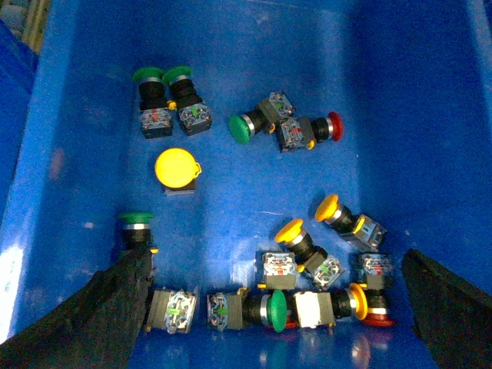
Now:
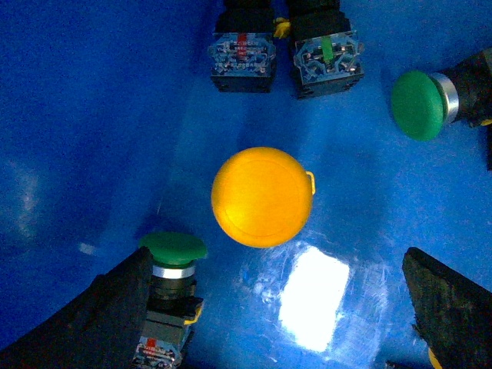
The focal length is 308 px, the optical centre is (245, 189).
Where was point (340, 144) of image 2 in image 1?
[212, 153]
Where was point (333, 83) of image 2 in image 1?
[200, 125]
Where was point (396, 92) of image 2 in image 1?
[231, 125]
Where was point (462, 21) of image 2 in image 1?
[253, 92]
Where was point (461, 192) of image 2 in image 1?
[273, 165]
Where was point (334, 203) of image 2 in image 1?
[215, 181]
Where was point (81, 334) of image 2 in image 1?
on the gripper
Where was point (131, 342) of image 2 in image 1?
on the gripper
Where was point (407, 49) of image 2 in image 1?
[233, 107]
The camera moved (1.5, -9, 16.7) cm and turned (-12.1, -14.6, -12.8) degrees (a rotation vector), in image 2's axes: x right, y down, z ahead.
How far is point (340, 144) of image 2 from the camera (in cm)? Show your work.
In image 1: (212, 153)
Lens distortion: small
Corrected for the turn = (212, 153) rotated by (12.1, 14.6, 12.8) degrees = (308, 86)
Parallax in y = 86 - 144 = -58 px
Pixels from centre = 86 - 189 = -103 px
Depth = (focal length × move down - pixels from centre × move ahead) / parallax = (308 × (-9) - (-103) × 16.7) / (-58) = (-2772 - (-1720.1)) / (-58) = -1051.9 / (-58) = 18.1 cm
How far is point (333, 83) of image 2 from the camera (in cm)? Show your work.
In image 1: (200, 125)
Lens distortion: small
Corrected for the turn = (200, 125) rotated by (12.1, 14.6, 12.8) degrees = (302, 53)
Parallax in x = 302 - 333 = -31 px
Pixels from centre = 302 - 245 = 57 px
Depth = (focal length × move right - pixels from centre × move ahead) / parallax = (308 × 1.5 - 57 × 16.7) / (-31) = (462 - 951.9) / (-31) = -489.9 / (-31) = 15.8 cm
